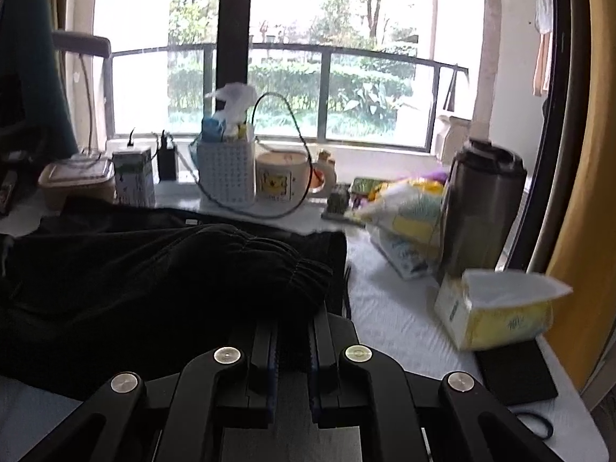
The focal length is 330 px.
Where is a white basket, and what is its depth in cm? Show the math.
Position in the image: (226, 165)
Opposite edges: (224, 141), (228, 204)
Size in the image = √((228 − 224)² + (204 − 141)²) = 63 px
Actual size ≈ 11.1 cm
Depth = focal length × actual size ÷ size in the image = 330 × 11.1 ÷ 63 = 58.1 cm
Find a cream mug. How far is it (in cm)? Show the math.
Position in the image: (283, 175)
Opposite edges: (256, 176), (336, 176)
Size in the image = 336 − 256 = 80 px
Actual size ≈ 14.2 cm
Depth = focal length × actual size ÷ size in the image = 330 × 14.2 ÷ 80 = 58.6 cm
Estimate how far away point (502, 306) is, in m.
0.240
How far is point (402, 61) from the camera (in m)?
2.005
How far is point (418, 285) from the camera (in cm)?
37.1
